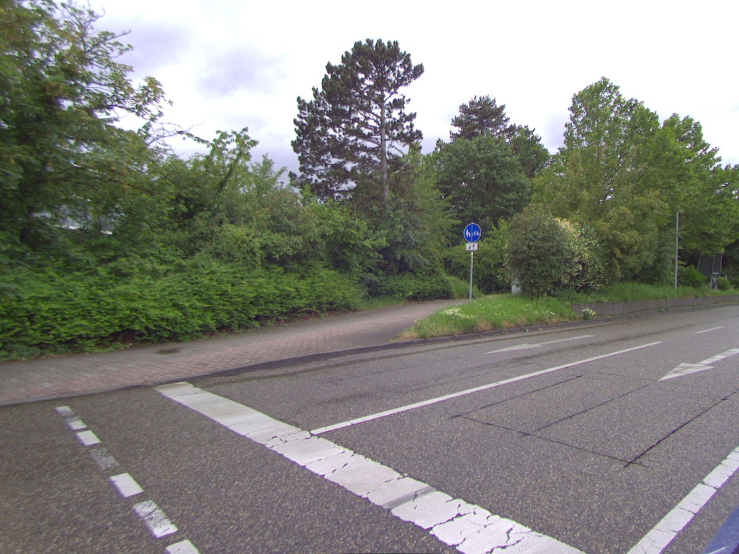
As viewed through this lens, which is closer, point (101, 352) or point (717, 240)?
point (101, 352)

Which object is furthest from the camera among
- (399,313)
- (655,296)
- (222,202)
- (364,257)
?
(655,296)

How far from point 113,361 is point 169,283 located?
2955 mm

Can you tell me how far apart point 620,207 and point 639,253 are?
2096 millimetres

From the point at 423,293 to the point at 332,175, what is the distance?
752 centimetres

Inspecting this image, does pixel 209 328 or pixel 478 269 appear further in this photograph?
pixel 478 269

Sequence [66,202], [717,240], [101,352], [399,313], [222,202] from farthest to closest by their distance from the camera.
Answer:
1. [717,240]
2. [399,313]
3. [222,202]
4. [66,202]
5. [101,352]

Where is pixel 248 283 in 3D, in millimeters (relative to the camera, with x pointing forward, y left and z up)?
(12476, 3241, -159)

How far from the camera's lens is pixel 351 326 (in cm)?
1274

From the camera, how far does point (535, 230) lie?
631 inches

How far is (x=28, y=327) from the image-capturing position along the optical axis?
820 cm

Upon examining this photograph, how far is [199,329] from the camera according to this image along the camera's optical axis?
11358mm

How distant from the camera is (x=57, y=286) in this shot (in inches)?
347

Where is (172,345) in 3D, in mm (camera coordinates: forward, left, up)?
(9762, 4096, -1360)

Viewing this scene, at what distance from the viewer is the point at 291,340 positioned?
1039 centimetres

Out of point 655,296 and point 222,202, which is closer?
point 222,202

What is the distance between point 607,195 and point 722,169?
9759 millimetres

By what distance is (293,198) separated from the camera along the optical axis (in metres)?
16.8

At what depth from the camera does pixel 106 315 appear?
9174 mm

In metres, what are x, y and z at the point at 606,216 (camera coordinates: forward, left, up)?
(19.59, -10.40, 2.57)

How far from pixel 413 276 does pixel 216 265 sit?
12870mm

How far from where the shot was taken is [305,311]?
1585 cm

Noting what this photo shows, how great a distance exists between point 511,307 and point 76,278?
11.5 meters
